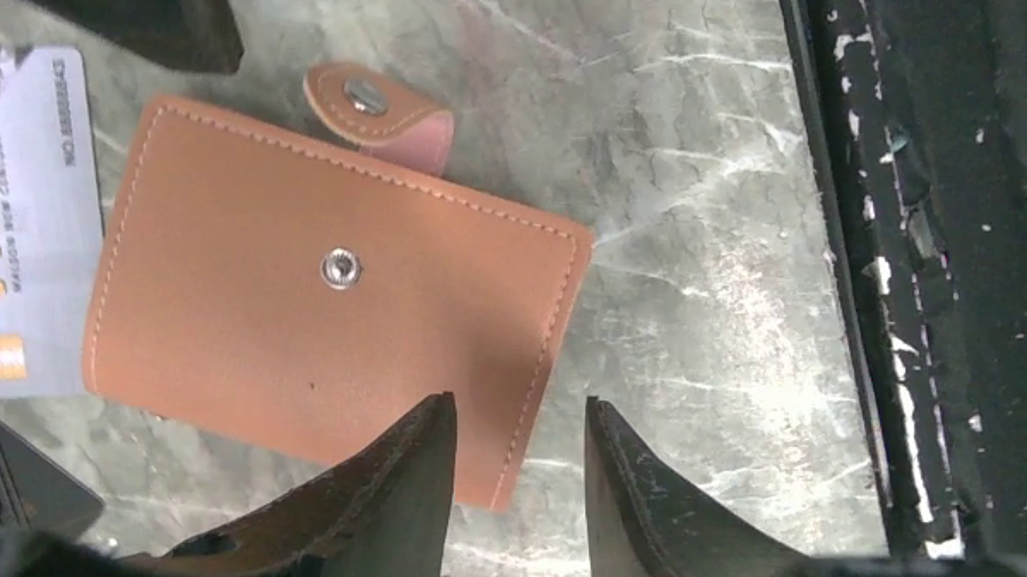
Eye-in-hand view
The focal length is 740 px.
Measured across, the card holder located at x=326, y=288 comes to 7.1 cm.
